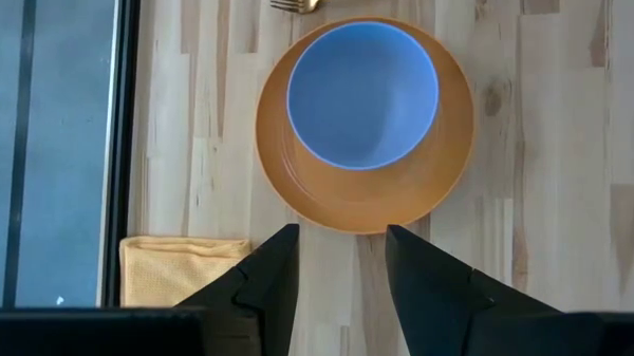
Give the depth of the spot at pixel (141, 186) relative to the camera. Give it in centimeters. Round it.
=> 48 cm
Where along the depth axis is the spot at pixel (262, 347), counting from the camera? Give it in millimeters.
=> 59 mm
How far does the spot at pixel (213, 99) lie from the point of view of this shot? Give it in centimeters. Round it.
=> 47 cm
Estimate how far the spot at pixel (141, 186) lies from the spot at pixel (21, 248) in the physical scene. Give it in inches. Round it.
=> 63 in
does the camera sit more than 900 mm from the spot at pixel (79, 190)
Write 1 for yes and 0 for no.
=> 1
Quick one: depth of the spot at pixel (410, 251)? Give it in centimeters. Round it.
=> 8 cm
